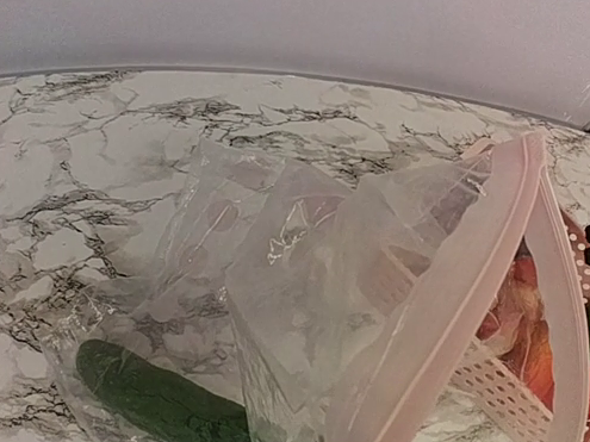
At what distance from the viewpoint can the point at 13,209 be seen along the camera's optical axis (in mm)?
329

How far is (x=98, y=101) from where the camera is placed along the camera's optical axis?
1.363ft

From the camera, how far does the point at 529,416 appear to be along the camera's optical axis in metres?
0.258

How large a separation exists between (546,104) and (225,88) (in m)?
0.543

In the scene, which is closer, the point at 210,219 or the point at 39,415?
the point at 39,415

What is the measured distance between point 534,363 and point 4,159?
56.0 cm

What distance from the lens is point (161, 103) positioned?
43.0 cm

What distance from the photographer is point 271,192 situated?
391 mm

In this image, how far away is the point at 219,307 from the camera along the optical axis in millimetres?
325

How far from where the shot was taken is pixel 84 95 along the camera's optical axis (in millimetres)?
416

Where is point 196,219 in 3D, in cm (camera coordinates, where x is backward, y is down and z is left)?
(-36.3, -0.1, 9.1)

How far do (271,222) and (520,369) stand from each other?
0.862 feet

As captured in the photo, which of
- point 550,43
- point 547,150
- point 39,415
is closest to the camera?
point 39,415

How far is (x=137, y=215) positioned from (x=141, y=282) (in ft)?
0.220

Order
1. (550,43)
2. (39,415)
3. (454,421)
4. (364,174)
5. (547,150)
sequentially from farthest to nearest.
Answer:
(547,150)
(550,43)
(364,174)
(454,421)
(39,415)

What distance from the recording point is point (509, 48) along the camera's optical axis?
496mm

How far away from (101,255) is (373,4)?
0.410 metres

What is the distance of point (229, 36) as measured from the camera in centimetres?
46.3

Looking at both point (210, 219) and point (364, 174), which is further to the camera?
point (364, 174)

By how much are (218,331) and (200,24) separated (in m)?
0.356

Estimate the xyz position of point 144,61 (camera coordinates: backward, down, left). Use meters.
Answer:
(-0.470, -0.205, 0.197)

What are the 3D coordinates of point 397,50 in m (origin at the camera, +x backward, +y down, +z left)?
(-0.503, -0.234, -0.135)

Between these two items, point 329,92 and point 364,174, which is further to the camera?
point 329,92
